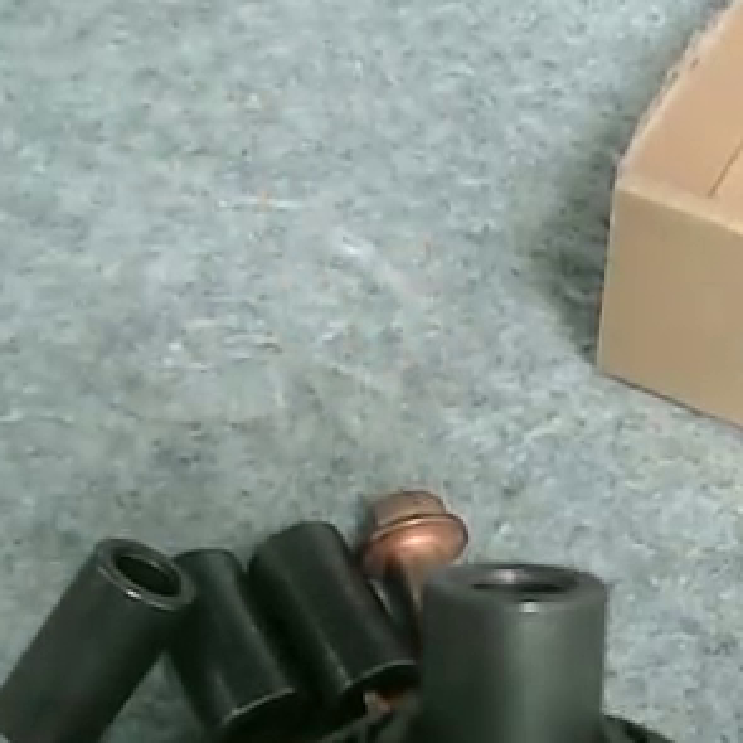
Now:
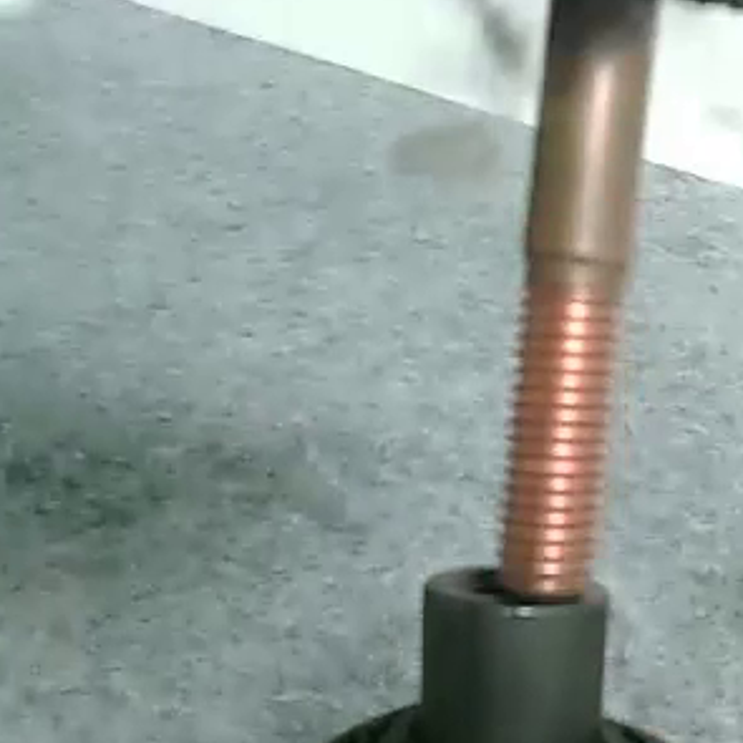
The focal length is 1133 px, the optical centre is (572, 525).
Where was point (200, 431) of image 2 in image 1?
out of view
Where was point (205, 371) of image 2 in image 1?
out of view
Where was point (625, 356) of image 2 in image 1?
out of view
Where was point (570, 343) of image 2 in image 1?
moved
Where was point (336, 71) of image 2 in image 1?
out of view
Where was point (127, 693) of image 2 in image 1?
out of view
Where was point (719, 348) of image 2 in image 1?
out of view
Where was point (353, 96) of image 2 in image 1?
out of view
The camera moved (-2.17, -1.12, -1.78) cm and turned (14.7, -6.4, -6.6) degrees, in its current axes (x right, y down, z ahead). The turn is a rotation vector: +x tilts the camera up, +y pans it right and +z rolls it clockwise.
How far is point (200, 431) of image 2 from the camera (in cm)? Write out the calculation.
Same point in image 1: out of view, so can't triangulate
Estimated depth ≈ 32.6 cm
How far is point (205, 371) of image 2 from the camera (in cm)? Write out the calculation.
Same point in image 1: out of view, so can't triangulate
Estimated depth ≈ 34.9 cm
